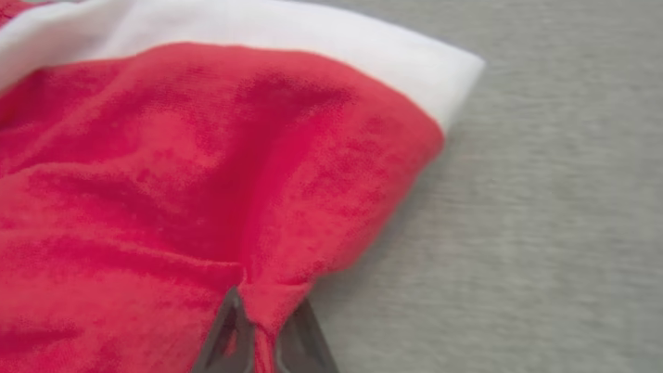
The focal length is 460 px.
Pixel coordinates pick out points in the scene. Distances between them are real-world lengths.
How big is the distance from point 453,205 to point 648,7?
10.8cm

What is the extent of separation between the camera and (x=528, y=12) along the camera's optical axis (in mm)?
174

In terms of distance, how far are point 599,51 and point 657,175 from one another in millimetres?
53

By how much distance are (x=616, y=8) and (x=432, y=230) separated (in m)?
0.11

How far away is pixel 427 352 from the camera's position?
0.09 metres

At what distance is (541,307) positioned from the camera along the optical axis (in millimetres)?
93

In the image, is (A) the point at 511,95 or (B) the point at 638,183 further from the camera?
(A) the point at 511,95

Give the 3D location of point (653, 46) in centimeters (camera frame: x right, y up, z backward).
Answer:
(9.2, 3.9, -15.3)

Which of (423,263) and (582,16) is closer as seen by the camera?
(423,263)

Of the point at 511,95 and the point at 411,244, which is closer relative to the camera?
the point at 411,244

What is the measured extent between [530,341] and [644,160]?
0.192 ft

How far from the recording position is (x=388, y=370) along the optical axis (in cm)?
8.6

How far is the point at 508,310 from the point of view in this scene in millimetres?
93

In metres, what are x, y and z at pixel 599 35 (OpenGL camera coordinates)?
(0.080, 0.045, -0.159)

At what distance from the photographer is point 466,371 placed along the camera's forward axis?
8.5 cm

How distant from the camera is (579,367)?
0.274 feet

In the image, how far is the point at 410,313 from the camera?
95mm
